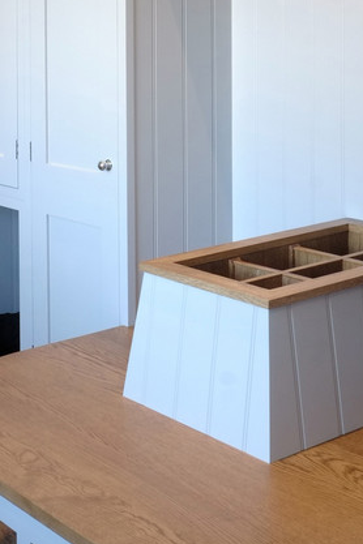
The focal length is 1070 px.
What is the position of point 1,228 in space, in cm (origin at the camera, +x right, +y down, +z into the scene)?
(-71, -17, 425)

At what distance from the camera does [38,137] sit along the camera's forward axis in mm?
3196

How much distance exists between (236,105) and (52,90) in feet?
1.78

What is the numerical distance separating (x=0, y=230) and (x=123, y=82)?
5.11 feet

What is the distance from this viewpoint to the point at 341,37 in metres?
2.67

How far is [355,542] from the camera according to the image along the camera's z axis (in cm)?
166

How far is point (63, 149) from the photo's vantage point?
311 cm

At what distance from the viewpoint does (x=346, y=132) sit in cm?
271

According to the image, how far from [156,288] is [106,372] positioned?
0.34 meters

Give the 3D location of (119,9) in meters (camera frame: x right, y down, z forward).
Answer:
(-0.16, -0.69, 2.82)

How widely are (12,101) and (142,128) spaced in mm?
611

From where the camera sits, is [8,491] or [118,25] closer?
[8,491]

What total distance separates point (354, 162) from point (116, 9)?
749mm

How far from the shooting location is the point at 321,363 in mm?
2001

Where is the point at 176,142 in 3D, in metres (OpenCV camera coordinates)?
(-0.01, -0.36, 2.95)

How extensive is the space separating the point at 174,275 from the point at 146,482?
17.4 inches

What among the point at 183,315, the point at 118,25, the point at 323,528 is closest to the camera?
the point at 323,528

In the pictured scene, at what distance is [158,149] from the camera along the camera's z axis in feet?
9.58

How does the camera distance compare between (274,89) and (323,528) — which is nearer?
(323,528)

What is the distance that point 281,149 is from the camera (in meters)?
2.91

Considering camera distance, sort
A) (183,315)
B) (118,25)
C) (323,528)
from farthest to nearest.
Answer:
1. (118,25)
2. (183,315)
3. (323,528)

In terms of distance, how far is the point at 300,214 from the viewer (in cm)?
288

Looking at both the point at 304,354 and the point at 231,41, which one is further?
the point at 231,41
